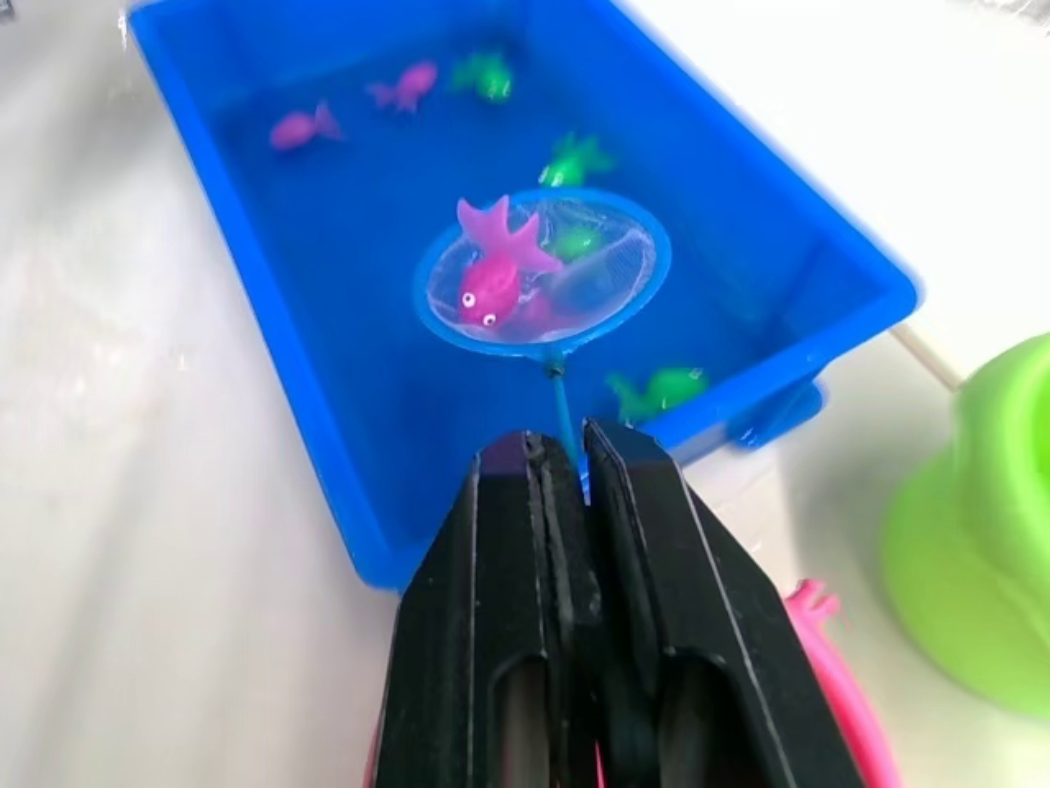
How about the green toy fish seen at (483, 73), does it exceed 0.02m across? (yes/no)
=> yes
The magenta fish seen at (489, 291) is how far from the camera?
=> 0.198m
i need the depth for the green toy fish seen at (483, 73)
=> 0.347m
